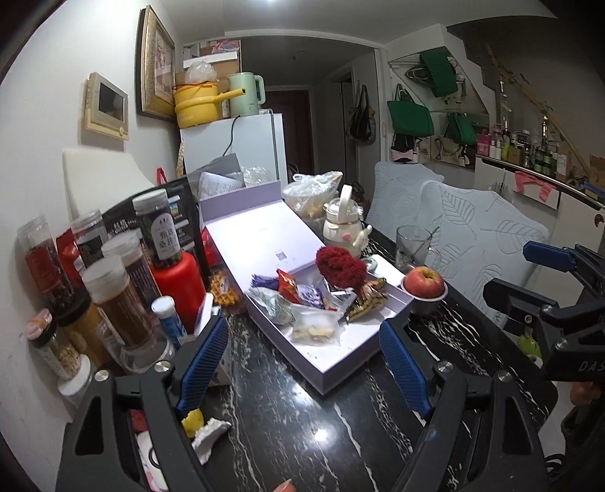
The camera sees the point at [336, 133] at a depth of 3.07 metres.
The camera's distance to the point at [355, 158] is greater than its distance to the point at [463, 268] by 2.31 metres.
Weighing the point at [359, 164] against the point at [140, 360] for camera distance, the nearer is the point at [140, 360].
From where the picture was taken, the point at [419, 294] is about 0.38 metres away.
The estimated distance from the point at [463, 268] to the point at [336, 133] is 3.15 metres.
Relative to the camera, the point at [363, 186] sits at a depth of 2.54 metres.
